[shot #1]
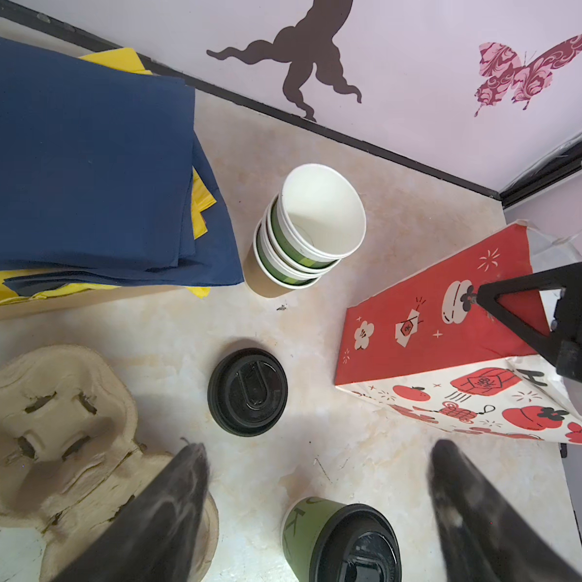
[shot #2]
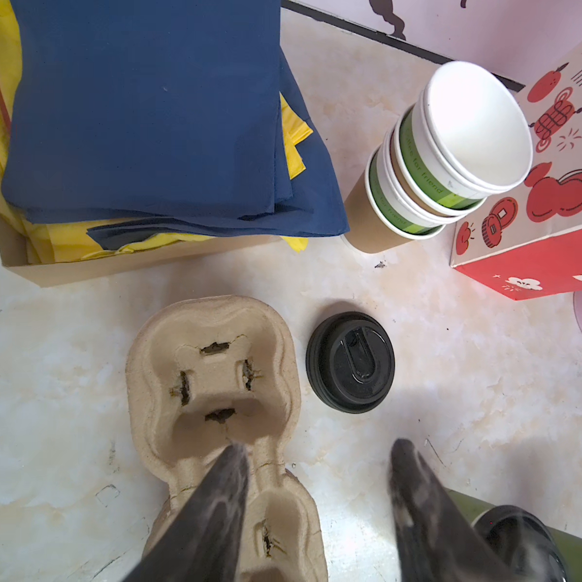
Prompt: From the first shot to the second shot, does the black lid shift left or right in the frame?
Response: right

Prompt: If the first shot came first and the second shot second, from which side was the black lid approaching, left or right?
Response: left

